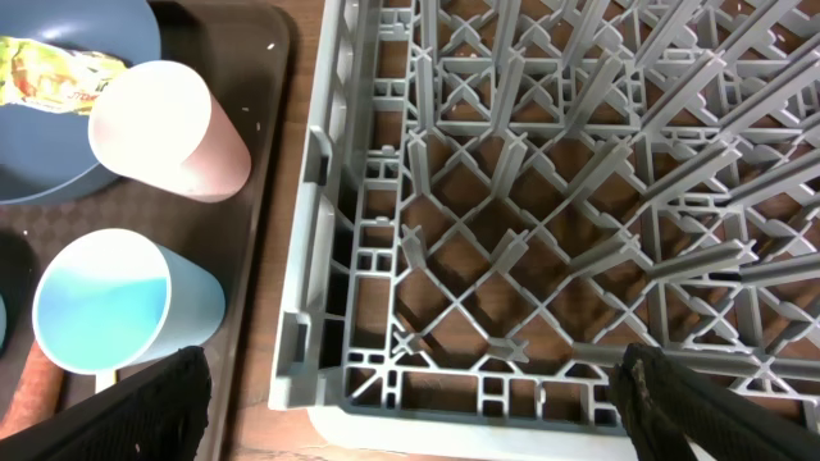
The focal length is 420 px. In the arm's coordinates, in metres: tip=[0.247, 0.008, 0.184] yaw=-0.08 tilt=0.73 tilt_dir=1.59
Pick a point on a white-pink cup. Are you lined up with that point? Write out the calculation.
White-pink cup: at (163, 136)
Where the gripper would land if it went straight down: (430, 364)
Error right in the picture: about -0.171 m
Error up in the picture: about 0.141 m
Picture right, in the arm's axes = (cos(yaw), sin(yaw)) = (cos(-0.08), sin(-0.08)) = (0.997, -0.080)
Picture up, in the arm's axes = (-sin(yaw), cos(yaw)) = (0.080, 0.997)
Move = error right * picture right + error up * picture up = -0.171 * (0.997, -0.080) + 0.141 * (0.080, 0.997) = (-0.159, 0.154) m
New position = tip + move = (0.247, 0.008) + (-0.159, 0.154) = (0.088, 0.162) m
Distance to move = sqrt((-0.159)^2 + 0.154^2) = 0.221 m
Lined up (within 0.02 m)? 0.221 >= 0.02, so no
